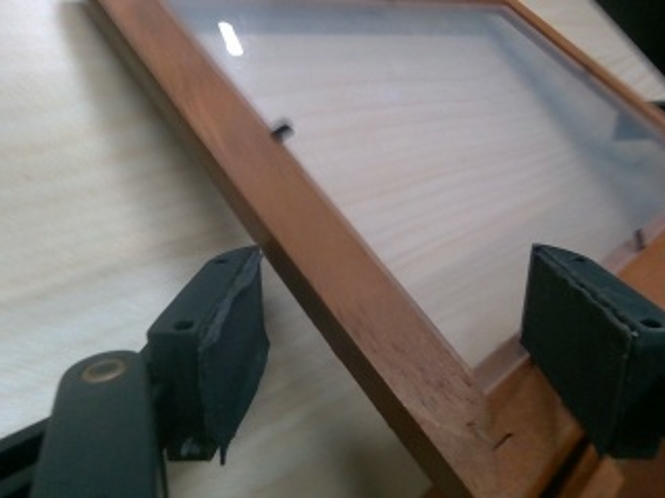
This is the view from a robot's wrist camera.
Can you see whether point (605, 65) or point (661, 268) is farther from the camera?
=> point (605, 65)
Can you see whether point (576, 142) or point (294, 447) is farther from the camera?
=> point (576, 142)
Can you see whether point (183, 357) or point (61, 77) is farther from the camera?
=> point (61, 77)
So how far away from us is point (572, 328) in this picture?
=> 7.7 cm
